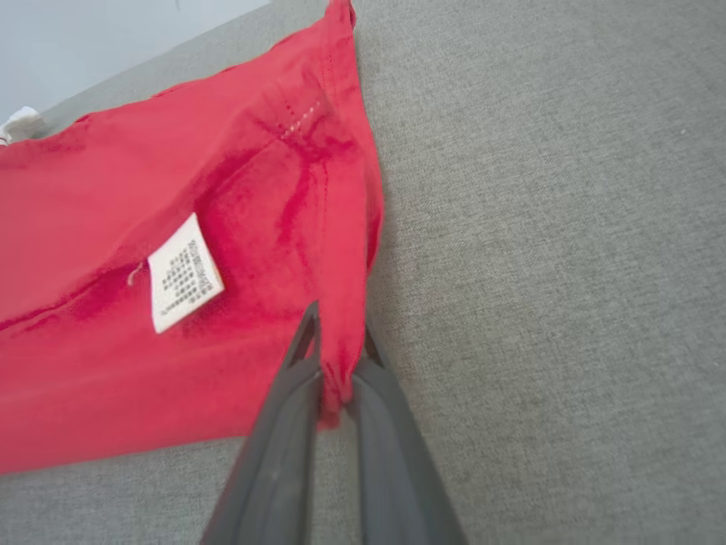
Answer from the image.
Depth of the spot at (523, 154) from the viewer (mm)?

about 149 millimetres

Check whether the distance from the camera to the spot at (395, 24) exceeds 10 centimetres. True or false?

true

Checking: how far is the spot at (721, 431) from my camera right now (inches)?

about 3.6 inches

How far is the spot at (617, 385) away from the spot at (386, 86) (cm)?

about 16.5 centimetres

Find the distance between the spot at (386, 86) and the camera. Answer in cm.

about 19.2 centimetres

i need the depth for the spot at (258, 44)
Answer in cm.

about 27.5 centimetres

